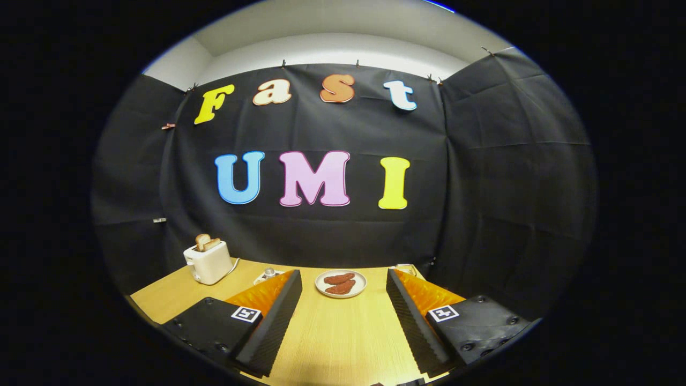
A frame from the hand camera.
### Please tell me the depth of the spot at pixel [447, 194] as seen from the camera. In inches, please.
About 35.1 inches.

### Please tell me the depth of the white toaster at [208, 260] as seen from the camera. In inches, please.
About 18.7 inches.

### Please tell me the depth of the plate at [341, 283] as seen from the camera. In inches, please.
About 23.6 inches.

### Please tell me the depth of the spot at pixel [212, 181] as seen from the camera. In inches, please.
About 31.0 inches.

